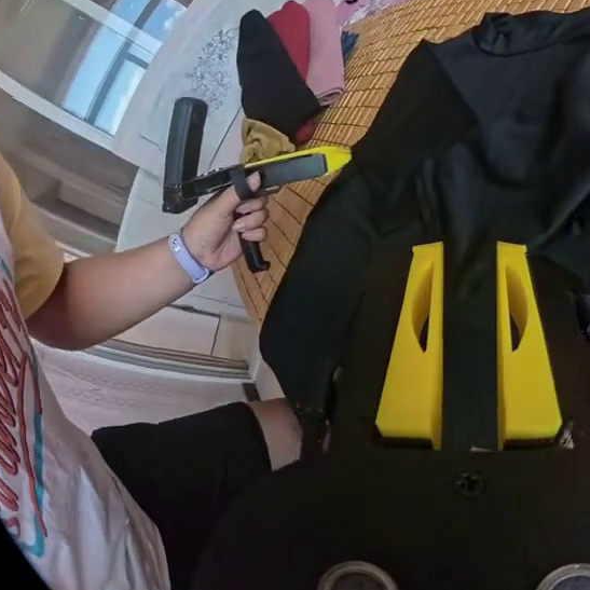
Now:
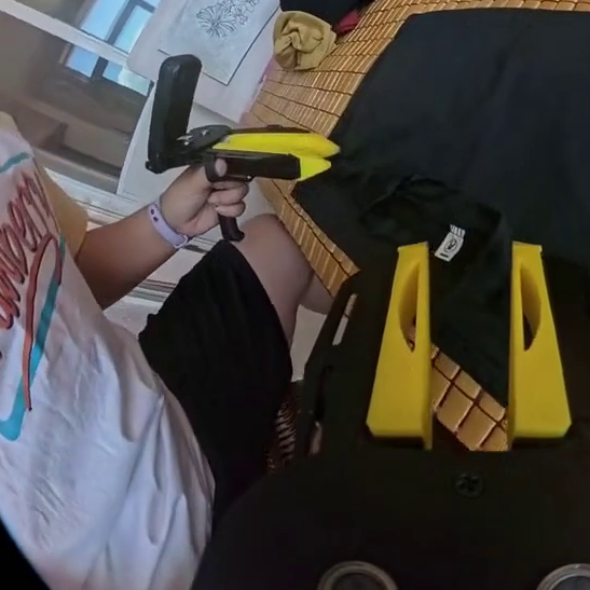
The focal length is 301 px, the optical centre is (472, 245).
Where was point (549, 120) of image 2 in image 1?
[457, 314]
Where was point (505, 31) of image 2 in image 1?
[427, 192]
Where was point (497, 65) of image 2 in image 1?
[419, 237]
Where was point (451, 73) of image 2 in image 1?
[382, 237]
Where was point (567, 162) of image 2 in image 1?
[469, 361]
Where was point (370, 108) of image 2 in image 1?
[321, 255]
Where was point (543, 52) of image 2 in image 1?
[457, 228]
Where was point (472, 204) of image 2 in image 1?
hidden
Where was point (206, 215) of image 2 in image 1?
moved
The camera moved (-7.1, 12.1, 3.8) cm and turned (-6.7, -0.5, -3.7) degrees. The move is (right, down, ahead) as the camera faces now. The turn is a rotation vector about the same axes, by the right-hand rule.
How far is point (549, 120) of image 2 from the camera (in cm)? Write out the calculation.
Match in image 1: (457, 314)
Lens distortion: too large to triangulate
Depth ≈ 21.1 cm
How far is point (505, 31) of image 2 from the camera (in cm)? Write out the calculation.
Match in image 1: (427, 192)
Lens distortion: too large to triangulate
Depth ≈ 25.7 cm
